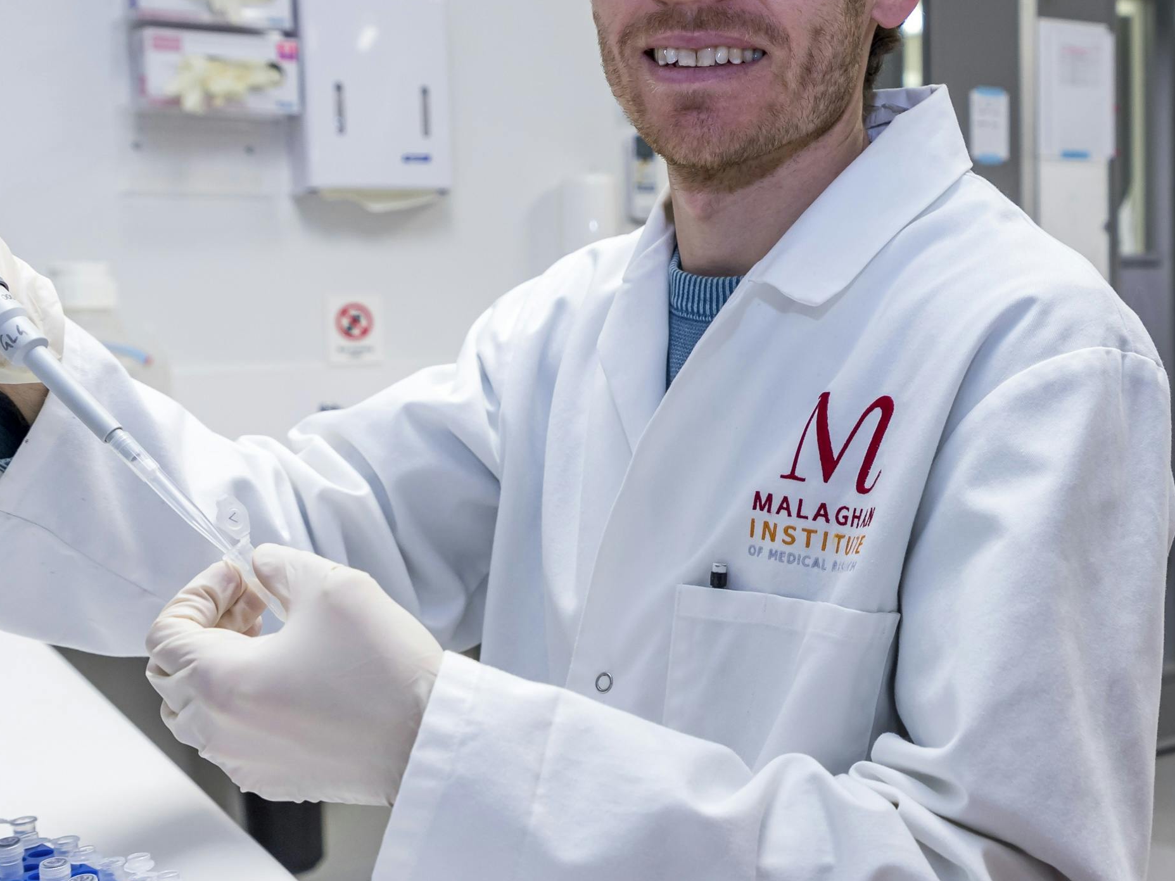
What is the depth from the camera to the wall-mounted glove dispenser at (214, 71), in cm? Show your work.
Edges: (132, 67), (298, 77)
Real size parallel to the image plane ≈ 26.2 cm
Size in pixels = √((298 − 132)² + (77 − 67)²) = 166 px
Focal length ≈ 1500 px
Depth = focal length × real size / size in pixels = 1500 × 26.2 / 166 = 236.7 cm
